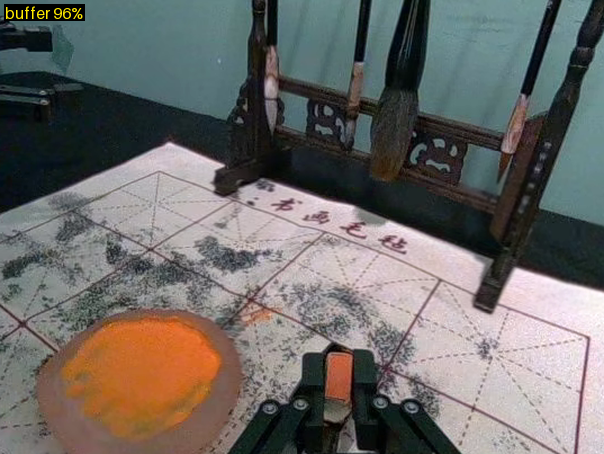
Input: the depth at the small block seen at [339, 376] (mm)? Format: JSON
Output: {"estimate_mm": 159}
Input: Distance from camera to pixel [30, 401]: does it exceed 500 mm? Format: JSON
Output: {"estimate": false}
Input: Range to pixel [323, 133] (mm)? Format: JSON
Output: {"estimate_mm": 388}
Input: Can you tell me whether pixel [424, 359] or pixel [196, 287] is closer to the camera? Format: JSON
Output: {"estimate": "pixel [424, 359]"}
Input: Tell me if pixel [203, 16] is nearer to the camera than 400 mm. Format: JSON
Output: {"estimate": false}
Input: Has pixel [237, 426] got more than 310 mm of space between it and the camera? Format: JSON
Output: {"estimate": false}
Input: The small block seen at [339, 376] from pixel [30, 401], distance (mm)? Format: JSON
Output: {"estimate_mm": 175}
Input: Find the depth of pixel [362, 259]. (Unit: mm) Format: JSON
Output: {"estimate_mm": 340}
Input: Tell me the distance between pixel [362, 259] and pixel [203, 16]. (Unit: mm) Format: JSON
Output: {"estimate_mm": 385}
